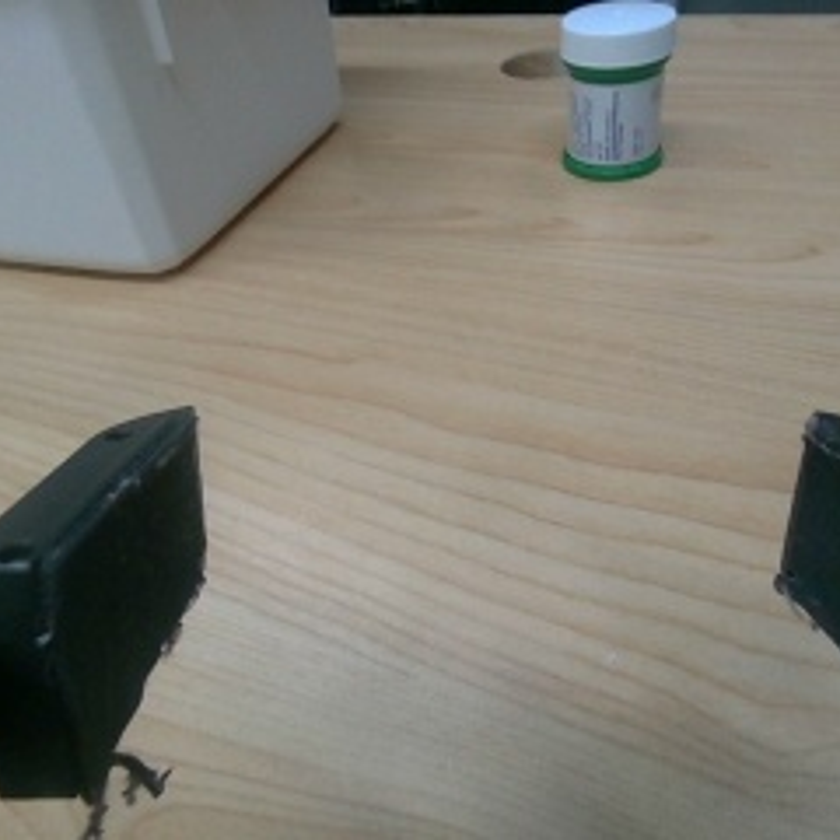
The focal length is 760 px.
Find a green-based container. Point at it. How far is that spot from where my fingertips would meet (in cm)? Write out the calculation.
Where the fingertips would meet: pixel (478, 463), depth ~ 11.2 cm
Green-based container: pixel (617, 36), depth ~ 25.8 cm
Ahead = object depth - fingertip depth = 25.8 - 11.2 = 14.6 cm
Right of the fingertips ~ 5.9 cm
Down from the fingertips ~ -13.7 cm
Distance = sqrt(ahead**2 + right**2 + down**2) = sqrt(14.6**2 + 5.9**2 + (-13.7)**2) = 20.9 cm
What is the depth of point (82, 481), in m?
0.077
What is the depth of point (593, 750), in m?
0.134
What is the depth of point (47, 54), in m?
0.222
